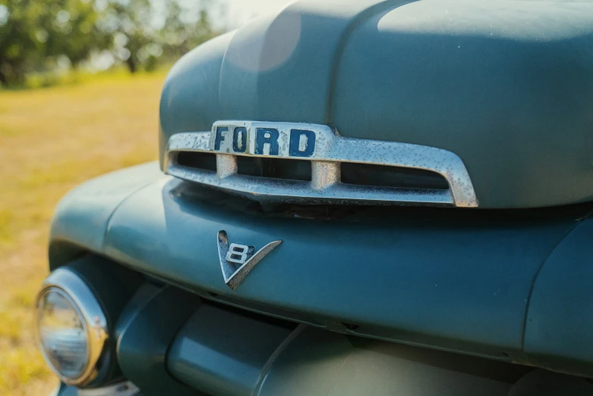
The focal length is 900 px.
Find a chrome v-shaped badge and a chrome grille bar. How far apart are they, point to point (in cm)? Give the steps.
Chrome v-shaped badge: pixel (239, 259), depth ≈ 139.3 cm
Chrome grille bar: pixel (320, 166), depth ≈ 135.8 cm
Difference across the image ≈ 19.0 cm
Depth difference = 139.3 − 135.8 = 3.5 cm
Total distance = √(difference across the image² + depth difference²) = √(19.0² + 3.5²) = 19.3 cm
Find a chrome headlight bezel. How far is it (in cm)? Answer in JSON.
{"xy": [86, 317], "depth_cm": 164.8}
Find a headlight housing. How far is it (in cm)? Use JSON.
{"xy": [70, 327], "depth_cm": 169.2}
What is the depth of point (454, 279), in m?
1.234
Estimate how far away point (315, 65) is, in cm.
135.9
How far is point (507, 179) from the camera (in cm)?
126.0
